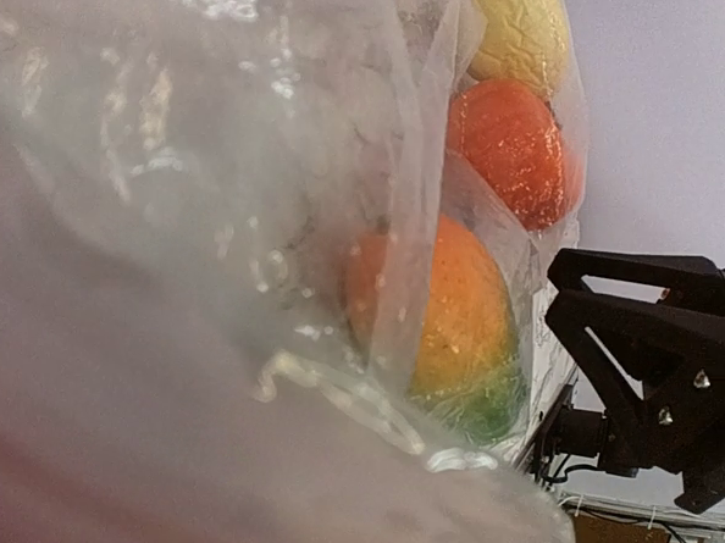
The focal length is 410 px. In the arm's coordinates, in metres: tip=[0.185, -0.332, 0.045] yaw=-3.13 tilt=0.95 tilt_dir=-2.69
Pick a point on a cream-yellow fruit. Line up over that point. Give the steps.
Cream-yellow fruit: pixel (525, 45)
Spot straight below the gripper: (260, 474)
Gap right in the picture ≈ 0.125 m
Gap up in the picture ≈ 0.173 m
Picture right, in the arm's axes = (cos(yaw), sin(yaw)) = (cos(-3.13), sin(-3.13)) = (-1.000, -0.012)
Picture up, in the arm's axes = (-sin(yaw), cos(yaw)) = (0.012, -1.000)
Move = gap right * picture right + gap up * picture up = 0.125 * (-1.000, -0.012) + 0.173 * (0.012, -1.000) = (-0.123, -0.174) m
Goal = tip + move = (0.185, -0.332) + (-0.123, -0.174) = (0.062, -0.506) m
Distance to move = sqrt((-0.123)^2 + (-0.174)^2) = 0.213 m
Lined up to begin with (within 0.02 m)? 0.213 >= 0.02, so no
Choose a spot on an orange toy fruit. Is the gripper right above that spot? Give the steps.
Orange toy fruit: pixel (503, 128)
Spot straight below the gripper: (260, 474)
Gap right in the picture ≈ 0.117 m
Gap up in the picture ≈ 0.126 m
Picture right, in the arm's axes = (cos(yaw), sin(yaw)) = (cos(-3.13), sin(-3.13)) = (-1.000, -0.012)
Picture up, in the arm's axes = (-sin(yaw), cos(yaw)) = (0.012, -1.000)
Move = gap right * picture right + gap up * picture up = 0.117 * (-1.000, -0.012) + 0.126 * (0.012, -1.000) = (-0.115, -0.127) m
Goal = tip + move = (0.185, -0.332) + (-0.115, -0.127) = (0.070, -0.459) m
Distance to move = sqrt((-0.115)^2 + (-0.127)^2) = 0.171 m
Lined up (within 0.02 m)? 0.171 >= 0.02, so no
